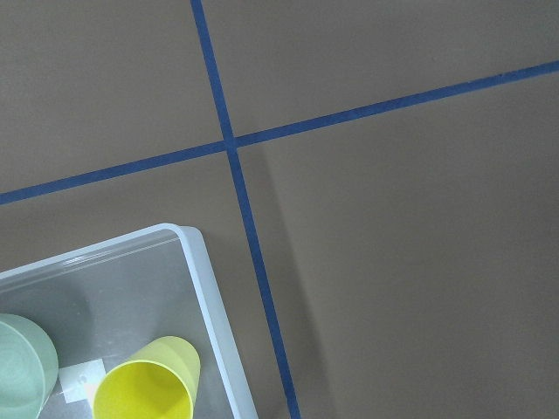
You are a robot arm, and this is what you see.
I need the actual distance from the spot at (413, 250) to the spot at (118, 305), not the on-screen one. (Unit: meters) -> 0.288
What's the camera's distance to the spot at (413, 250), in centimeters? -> 39.2
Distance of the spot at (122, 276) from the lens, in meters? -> 0.388
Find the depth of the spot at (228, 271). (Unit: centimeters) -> 39.0
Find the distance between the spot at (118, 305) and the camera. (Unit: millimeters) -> 390
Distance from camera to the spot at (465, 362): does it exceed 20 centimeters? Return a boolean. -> True
